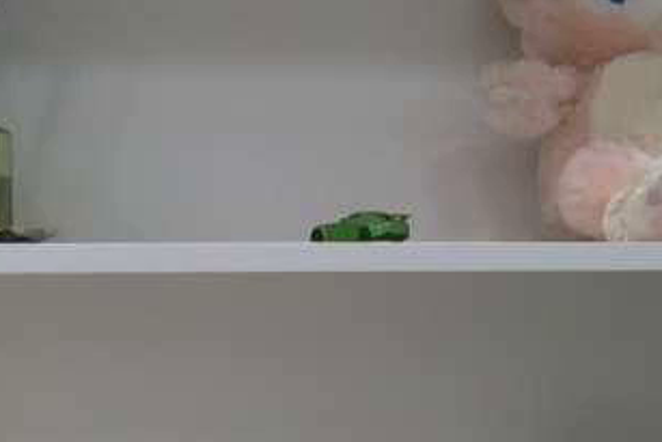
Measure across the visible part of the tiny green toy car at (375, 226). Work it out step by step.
Actual size ≈ 6.8 cm
Opposite edges: (320, 226), (408, 226)
Size in pixels = 408 − 320 = 88 px
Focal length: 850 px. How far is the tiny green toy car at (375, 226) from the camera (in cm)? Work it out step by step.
Distance from the camera = focal length × actual size ÷ size in pixels = 850 × 6.8 ÷ 88 = 65.7 cm
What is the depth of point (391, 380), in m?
0.787
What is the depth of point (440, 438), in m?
0.794
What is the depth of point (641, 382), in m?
0.805
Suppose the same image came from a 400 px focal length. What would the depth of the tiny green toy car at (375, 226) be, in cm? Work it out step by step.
Distance from the camera = focal length × actual size ÷ size in pixels = 400 × 6.8 ÷ 88 = 30.9 cm
